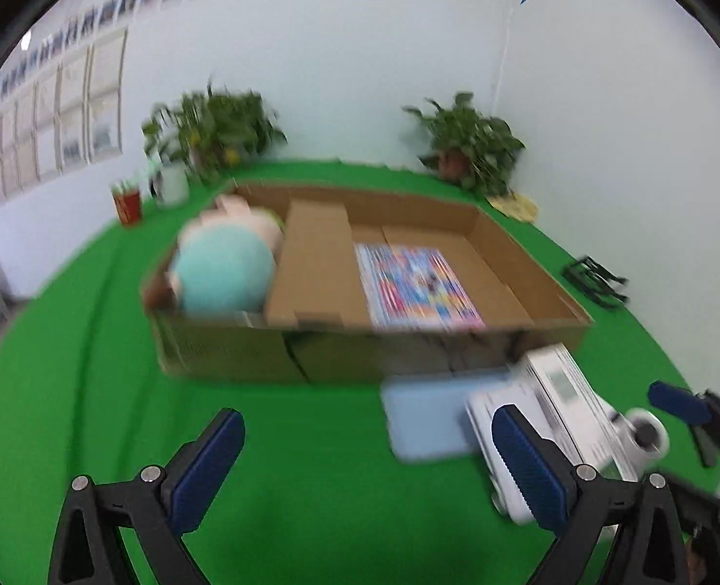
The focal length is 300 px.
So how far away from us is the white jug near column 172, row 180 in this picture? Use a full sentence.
Relative to the camera, the white jug near column 172, row 180 sits at a depth of 56.3 centimeters.
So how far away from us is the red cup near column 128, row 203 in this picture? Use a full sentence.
Relative to the camera, the red cup near column 128, row 203 sits at a depth of 47.1 centimeters.
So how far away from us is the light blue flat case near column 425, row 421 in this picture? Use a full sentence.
Relative to the camera, the light blue flat case near column 425, row 421 sits at a depth of 22.4 centimeters.
